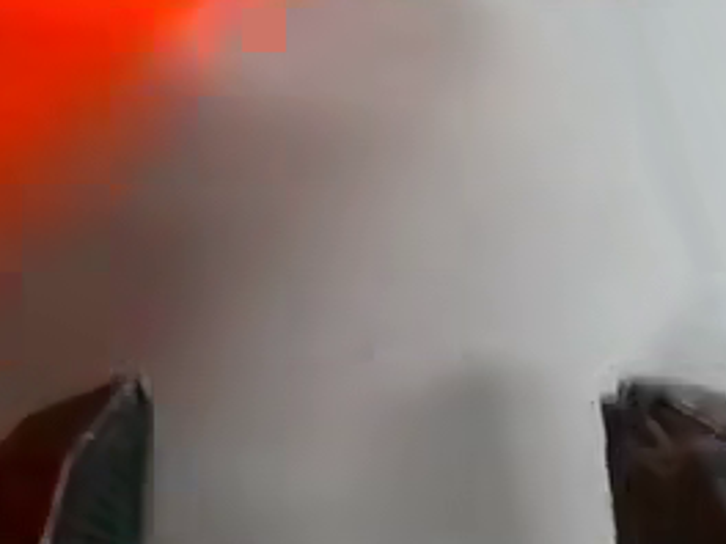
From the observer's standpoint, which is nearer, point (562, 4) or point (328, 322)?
point (328, 322)

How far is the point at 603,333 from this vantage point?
5.50 inches

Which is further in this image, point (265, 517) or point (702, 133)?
point (702, 133)

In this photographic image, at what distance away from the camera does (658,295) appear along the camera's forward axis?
150mm

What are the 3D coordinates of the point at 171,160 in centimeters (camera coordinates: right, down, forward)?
(-1.9, -1.1, 10.9)

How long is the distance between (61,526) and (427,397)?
0.05 metres

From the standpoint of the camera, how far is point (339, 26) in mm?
129

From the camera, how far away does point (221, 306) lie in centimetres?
10.6

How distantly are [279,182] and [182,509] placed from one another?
0.04 metres

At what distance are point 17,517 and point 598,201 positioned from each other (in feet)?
0.32

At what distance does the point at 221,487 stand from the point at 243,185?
0.106ft

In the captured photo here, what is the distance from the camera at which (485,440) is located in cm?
12.0

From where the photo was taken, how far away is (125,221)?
10.3 centimetres

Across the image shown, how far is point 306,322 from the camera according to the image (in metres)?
0.11

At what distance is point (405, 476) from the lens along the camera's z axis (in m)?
0.11

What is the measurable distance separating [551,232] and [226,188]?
0.157 feet

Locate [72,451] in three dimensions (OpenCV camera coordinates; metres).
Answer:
(-0.021, 0.013, 0.079)

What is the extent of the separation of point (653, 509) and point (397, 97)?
0.206 ft

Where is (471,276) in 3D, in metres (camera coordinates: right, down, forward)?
(0.013, 0.001, 0.129)

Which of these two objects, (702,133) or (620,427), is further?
(702,133)

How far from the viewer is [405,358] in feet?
0.39
